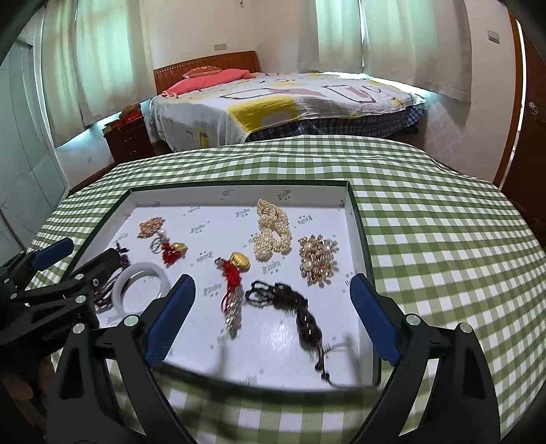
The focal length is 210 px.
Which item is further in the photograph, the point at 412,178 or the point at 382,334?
the point at 412,178

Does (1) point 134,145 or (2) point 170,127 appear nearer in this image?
(2) point 170,127

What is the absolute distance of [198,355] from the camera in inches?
5.26

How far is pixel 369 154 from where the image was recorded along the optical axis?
1.318ft

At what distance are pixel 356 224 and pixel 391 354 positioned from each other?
14.1 cm

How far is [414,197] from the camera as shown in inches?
10.13

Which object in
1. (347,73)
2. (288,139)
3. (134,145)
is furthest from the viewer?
(134,145)

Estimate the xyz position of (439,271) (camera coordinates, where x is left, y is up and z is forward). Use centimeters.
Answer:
(-17.4, -5.3, 16.5)

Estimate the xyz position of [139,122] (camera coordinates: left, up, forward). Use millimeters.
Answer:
(1310, 963, 1594)

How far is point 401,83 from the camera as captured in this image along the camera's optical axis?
41.37 inches

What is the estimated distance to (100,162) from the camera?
5.782 feet

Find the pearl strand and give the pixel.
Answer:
[273,229]

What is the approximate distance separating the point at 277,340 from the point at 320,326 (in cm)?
3.5

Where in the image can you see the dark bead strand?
[300, 314]

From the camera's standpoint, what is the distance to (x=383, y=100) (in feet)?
2.844

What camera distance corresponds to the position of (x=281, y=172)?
1.057 ft

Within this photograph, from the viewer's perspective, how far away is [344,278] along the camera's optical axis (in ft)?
0.581

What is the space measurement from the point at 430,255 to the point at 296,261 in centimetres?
15.2

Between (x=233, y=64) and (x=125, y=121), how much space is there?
58.68 inches
